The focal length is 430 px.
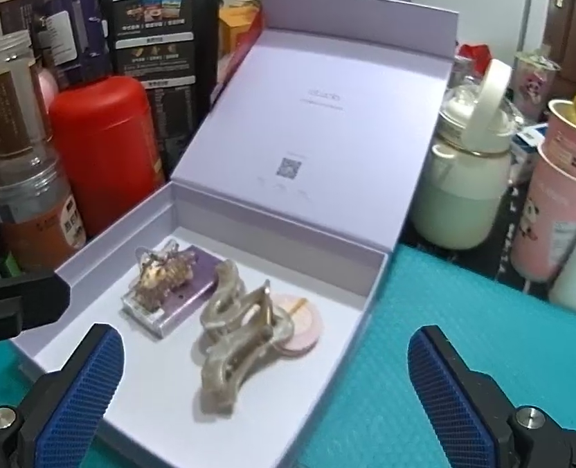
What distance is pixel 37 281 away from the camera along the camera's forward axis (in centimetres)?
11.8

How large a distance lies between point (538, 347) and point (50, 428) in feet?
1.203

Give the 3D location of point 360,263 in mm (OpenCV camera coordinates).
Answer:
(60, 25, 349)

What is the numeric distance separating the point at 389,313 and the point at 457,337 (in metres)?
0.063

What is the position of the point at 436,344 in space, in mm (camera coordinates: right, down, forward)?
(38, 29, 103)

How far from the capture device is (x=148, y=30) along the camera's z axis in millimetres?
400

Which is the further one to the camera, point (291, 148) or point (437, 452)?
point (291, 148)

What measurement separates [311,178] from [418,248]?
146 mm

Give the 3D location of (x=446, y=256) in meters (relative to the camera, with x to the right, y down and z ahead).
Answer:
(0.167, 0.025, 0.427)

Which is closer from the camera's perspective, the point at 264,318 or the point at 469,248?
the point at 264,318

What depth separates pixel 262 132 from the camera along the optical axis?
40.0cm

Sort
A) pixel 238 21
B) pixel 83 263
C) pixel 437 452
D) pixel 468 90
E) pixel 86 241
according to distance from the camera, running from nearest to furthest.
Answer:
pixel 437 452
pixel 83 263
pixel 468 90
pixel 86 241
pixel 238 21

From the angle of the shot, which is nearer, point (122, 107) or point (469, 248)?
point (122, 107)

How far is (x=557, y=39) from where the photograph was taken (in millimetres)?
2791

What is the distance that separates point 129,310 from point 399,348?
0.734 feet

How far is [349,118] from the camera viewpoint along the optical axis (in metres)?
0.385

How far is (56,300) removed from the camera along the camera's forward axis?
0.417 feet

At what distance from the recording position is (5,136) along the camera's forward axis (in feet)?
0.972

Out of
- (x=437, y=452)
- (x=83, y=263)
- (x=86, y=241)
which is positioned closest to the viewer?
(x=437, y=452)

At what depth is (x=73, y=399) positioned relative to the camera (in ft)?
0.258

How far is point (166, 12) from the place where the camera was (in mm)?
394

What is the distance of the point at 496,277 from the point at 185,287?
1.009 feet

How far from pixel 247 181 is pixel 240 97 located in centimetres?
10.4
